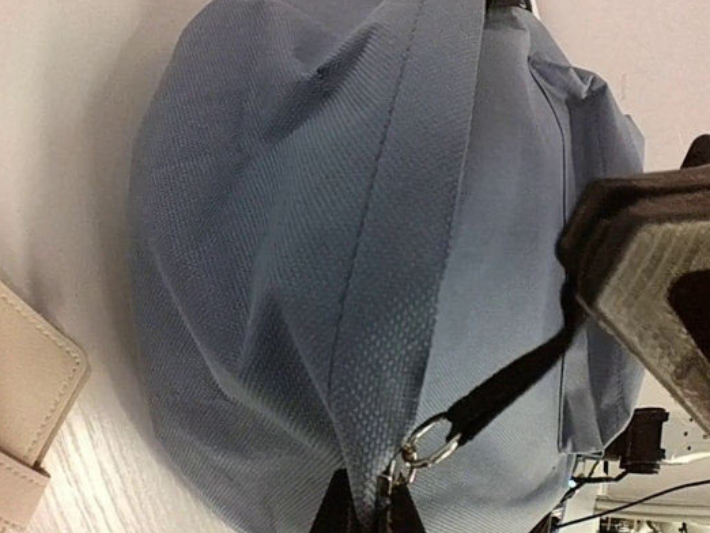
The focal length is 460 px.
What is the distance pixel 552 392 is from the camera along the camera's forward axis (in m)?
0.214

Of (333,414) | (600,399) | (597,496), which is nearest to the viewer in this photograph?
(333,414)

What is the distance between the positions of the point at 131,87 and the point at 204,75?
0.054 meters

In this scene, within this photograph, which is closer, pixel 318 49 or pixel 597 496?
pixel 318 49

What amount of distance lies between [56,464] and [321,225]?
129mm

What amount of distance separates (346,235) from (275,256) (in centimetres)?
1.6

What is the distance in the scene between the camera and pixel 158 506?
155 millimetres

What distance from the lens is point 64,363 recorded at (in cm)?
12.4

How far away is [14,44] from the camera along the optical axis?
11.9 cm

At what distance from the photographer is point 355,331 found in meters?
0.079

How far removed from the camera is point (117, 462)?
5.71 inches

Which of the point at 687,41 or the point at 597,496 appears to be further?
the point at 597,496

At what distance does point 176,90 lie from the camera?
127 millimetres

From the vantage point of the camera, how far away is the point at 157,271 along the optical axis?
0.404ft

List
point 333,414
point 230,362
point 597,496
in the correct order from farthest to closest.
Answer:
point 597,496 → point 230,362 → point 333,414

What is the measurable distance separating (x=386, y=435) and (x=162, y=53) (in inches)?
6.70

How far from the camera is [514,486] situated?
0.626 ft

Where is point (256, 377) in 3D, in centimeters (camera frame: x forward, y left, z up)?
(9.3, 2.1, -2.3)

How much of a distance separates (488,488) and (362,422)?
0.438 ft

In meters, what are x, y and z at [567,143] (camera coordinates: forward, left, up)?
(0.234, -0.119, 0.068)

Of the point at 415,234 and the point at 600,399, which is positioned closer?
the point at 415,234

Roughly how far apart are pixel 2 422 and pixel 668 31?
0.846 metres

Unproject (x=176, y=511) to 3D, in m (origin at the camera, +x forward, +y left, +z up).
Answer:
(0.160, 0.073, -0.099)
